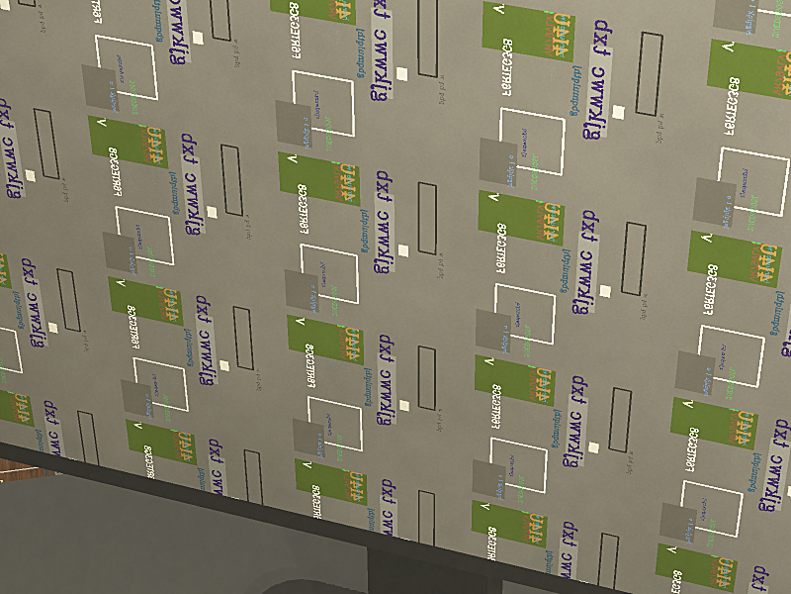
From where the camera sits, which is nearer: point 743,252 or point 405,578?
point 743,252

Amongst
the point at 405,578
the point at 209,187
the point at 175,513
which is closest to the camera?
the point at 209,187

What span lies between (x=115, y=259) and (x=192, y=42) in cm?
11.7

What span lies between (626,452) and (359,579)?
0.957ft

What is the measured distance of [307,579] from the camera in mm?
1015

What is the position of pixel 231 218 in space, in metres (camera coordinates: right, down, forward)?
(-0.063, -0.030, 0.765)

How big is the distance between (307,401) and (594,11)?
0.230 metres

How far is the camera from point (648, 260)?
2.334ft

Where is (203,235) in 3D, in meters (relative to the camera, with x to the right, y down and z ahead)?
(-0.075, -0.024, 0.775)

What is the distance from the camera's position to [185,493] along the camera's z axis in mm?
871

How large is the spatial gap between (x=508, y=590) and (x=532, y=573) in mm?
195

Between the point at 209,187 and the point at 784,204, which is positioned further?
the point at 209,187

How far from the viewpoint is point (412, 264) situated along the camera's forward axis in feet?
2.457

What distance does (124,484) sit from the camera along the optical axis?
88.1 centimetres

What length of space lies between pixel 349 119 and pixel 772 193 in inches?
6.02

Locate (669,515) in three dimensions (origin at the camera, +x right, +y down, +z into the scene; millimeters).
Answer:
(108, 86, 783)

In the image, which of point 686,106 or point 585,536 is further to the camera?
point 585,536

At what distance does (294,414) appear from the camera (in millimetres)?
818

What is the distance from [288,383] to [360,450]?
0.042 metres

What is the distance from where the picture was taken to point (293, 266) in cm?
76.9

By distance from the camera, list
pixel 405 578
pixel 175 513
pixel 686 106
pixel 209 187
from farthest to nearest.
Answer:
pixel 175 513 → pixel 405 578 → pixel 209 187 → pixel 686 106

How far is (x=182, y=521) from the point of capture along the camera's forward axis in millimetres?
1062

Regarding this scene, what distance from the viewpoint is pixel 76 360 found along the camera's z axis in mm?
842
